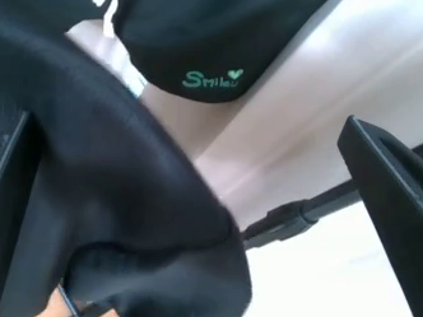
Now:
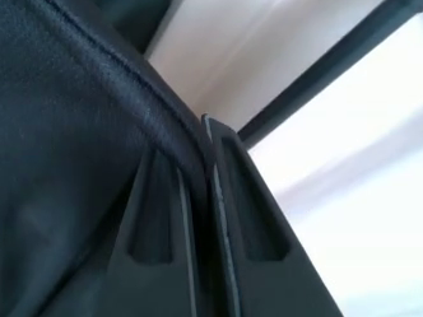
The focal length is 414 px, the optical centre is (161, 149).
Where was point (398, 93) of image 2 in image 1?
out of view
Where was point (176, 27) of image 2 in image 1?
[333, 20]
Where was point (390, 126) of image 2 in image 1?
out of view
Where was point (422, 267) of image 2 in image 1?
out of view
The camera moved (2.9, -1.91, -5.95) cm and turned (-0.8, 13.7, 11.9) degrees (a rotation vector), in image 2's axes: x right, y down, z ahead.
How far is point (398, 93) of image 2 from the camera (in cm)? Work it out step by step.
Same point in image 1: out of view, so can't triangulate
Depth ≈ 49.1 cm
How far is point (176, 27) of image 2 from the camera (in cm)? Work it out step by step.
Same point in image 1: (333, 20)
Lens distortion: small
With the camera's turn undone = (333, 20) rotated by (0.8, -13.7, -11.9) degrees = (198, 0)
Parallax in y = 0 - 27 = -27 px
Pixels from centre = 0 - 149 = -149 px
Depth = (focal length · move down - pixels from centre · move ahead) / parallax = (414 · (-1.91) - (-149) · (-5.95)) / (-27) = (-790.74 - 886.55) / (-27) = -1677.29 / (-27) = 62.1 cm
